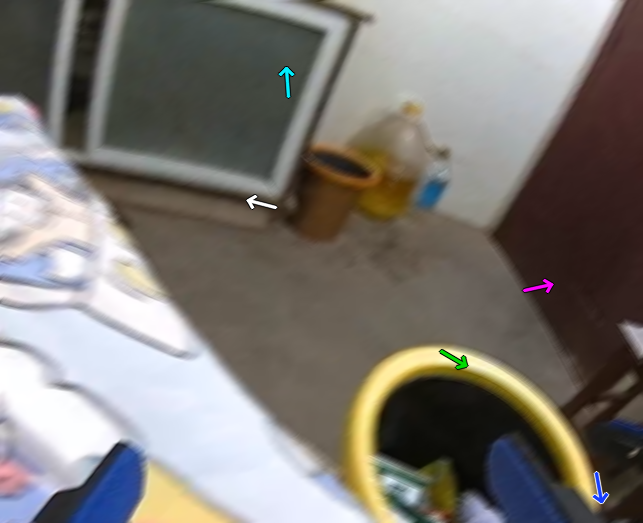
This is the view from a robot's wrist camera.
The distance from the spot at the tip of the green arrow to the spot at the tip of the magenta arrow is 152.6 centimeters.
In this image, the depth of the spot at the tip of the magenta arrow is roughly 169.3 centimeters.
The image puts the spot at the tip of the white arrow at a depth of 133.4 centimeters.
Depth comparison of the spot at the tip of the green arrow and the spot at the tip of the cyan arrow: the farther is the spot at the tip of the cyan arrow.
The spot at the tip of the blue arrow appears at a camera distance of 95.7 centimeters.
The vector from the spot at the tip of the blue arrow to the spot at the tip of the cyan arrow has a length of 154.6 centimeters.
